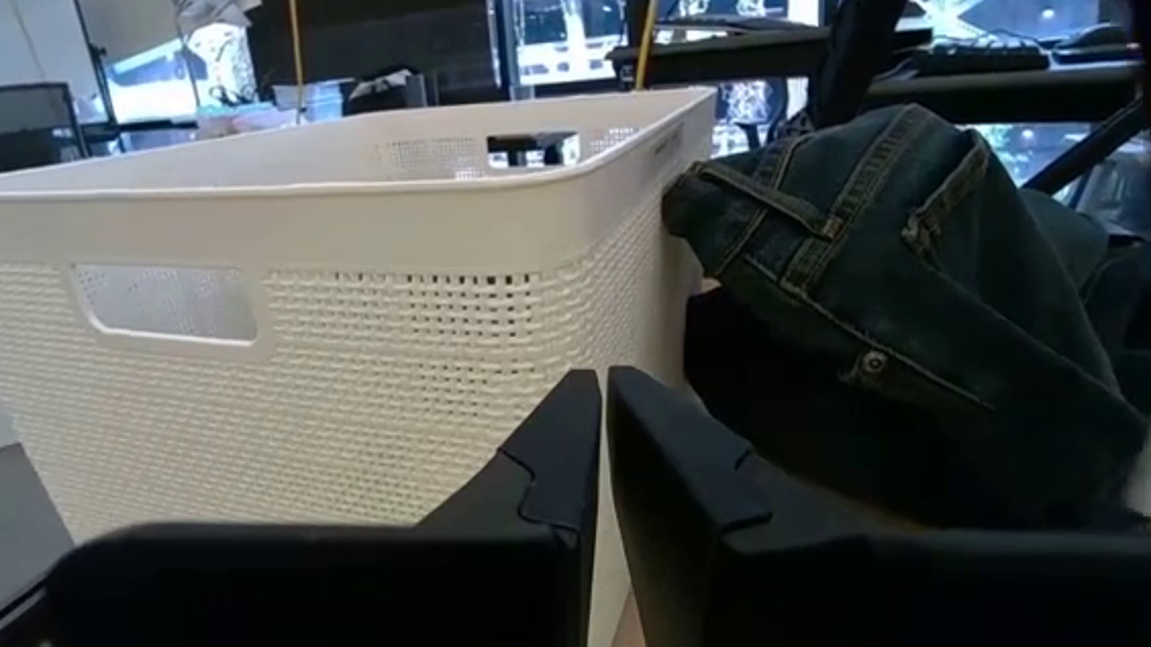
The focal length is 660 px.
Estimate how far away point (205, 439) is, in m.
0.253
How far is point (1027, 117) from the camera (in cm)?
84.8
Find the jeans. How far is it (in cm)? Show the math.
Pixel: (860, 227)
Opposite edges: (784, 143), (1117, 491)
Size in pixels = sqrt((1117 - 784)^2 + (491 - 143)^2) = 482 px
Physical size: about 21.6 cm
Distance from the camera = focal length * physical size / size in pixels = 660 * 21.6 / 482 = 29.6 cm
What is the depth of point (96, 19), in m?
4.099
